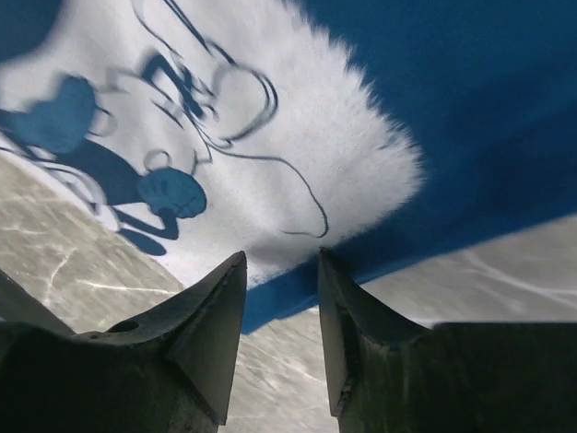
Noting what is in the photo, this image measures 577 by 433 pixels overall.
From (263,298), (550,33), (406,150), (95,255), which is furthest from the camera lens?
(95,255)

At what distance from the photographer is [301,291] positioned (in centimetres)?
15.9

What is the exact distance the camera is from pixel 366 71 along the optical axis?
0.088m

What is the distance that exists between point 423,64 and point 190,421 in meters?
0.095

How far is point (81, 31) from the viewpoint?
11.4 centimetres

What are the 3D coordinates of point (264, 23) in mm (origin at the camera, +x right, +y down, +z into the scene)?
(-6, -48, 89)

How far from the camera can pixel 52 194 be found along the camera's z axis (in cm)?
22.6

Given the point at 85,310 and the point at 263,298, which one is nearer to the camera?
the point at 263,298

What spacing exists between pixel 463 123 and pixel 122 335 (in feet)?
0.293

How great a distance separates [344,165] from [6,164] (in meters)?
0.225

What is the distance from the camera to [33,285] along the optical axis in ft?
1.101

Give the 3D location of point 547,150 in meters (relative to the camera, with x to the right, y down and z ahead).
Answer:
(0.063, -0.016, 0.087)

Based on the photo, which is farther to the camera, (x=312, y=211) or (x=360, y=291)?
(x=312, y=211)

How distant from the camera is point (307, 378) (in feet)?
0.800

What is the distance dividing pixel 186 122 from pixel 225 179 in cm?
2.4

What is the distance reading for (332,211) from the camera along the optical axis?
0.400ft

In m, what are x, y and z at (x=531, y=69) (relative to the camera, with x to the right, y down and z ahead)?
(0.053, -0.032, 0.077)

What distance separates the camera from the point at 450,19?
7.5 cm

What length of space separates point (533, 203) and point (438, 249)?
3.2 cm

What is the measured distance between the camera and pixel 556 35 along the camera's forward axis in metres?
0.074

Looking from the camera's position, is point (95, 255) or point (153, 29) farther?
point (95, 255)

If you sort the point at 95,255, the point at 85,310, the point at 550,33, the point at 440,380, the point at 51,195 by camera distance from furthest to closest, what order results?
the point at 85,310, the point at 95,255, the point at 51,195, the point at 550,33, the point at 440,380

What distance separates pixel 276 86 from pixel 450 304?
0.119 metres
